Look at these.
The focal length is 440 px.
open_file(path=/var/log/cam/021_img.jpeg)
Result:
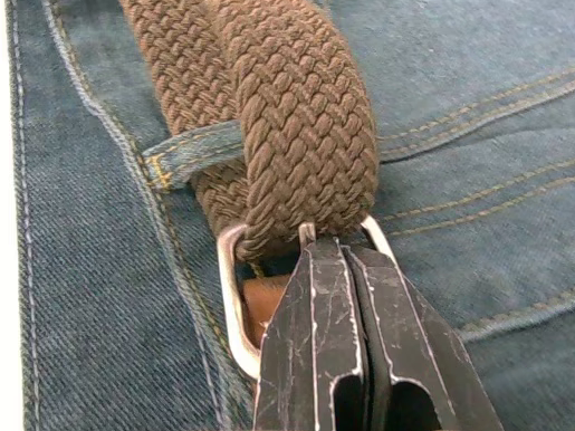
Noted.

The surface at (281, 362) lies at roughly 6.2 centimeters from the camera.
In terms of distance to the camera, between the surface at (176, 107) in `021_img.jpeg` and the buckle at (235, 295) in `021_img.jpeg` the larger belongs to the surface at (176, 107) in `021_img.jpeg`.
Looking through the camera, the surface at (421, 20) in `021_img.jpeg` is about 17.2 centimeters away.
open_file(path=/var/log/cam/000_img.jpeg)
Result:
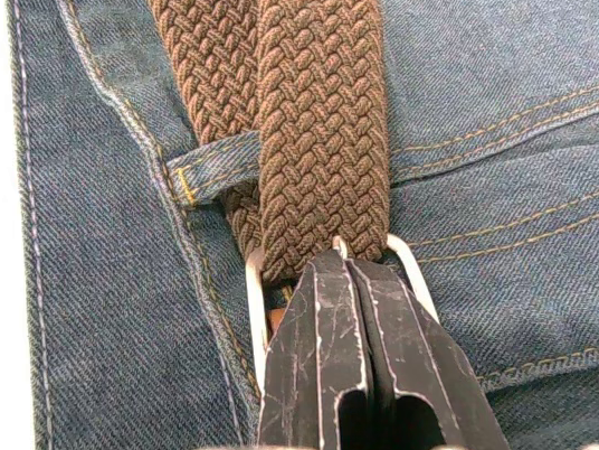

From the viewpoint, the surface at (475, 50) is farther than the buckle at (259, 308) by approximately 4.2 centimeters.
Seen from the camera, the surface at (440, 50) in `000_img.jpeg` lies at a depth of 13.5 centimeters.
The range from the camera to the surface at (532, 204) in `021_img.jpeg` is 12.3 centimeters.
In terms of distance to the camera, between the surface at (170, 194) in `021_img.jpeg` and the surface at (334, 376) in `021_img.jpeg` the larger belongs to the surface at (170, 194) in `021_img.jpeg`.
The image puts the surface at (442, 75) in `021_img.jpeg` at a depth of 15.5 centimeters.
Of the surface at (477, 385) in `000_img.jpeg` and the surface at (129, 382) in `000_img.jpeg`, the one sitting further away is the surface at (129, 382) in `000_img.jpeg`.
